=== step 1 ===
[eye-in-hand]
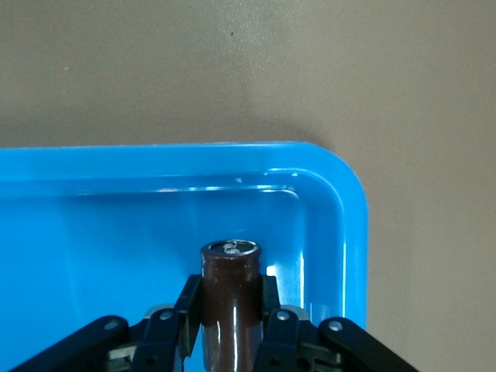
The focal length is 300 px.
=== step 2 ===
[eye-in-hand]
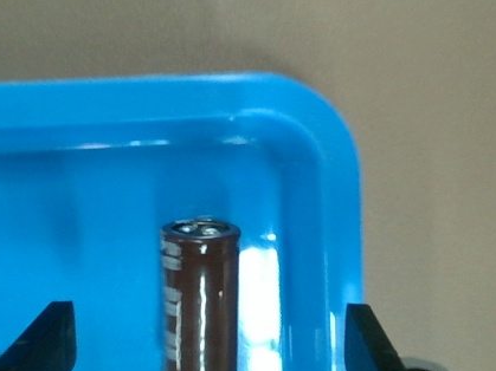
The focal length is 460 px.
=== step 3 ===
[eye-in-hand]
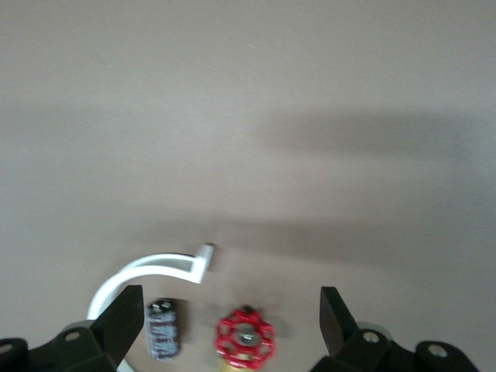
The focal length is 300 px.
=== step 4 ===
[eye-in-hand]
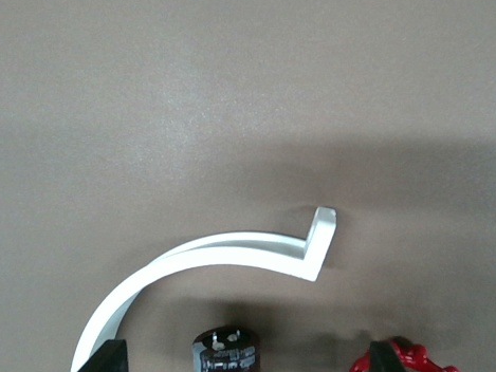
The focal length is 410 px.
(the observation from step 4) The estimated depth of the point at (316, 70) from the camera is eighteen centimetres.
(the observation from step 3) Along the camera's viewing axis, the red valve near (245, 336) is twenty-five centimetres out.
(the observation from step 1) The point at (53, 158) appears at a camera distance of thirteen centimetres.
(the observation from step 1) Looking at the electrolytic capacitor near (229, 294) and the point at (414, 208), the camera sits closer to the electrolytic capacitor near (229, 294).
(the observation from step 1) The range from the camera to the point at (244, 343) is fourteen centimetres.
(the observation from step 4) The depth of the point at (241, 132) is nineteen centimetres.
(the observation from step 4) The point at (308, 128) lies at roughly eighteen centimetres from the camera.
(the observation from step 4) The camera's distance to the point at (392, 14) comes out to seventeen centimetres.
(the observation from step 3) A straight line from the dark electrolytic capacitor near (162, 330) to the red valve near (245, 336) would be eight centimetres long.
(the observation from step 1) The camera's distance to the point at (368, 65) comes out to sixteen centimetres.
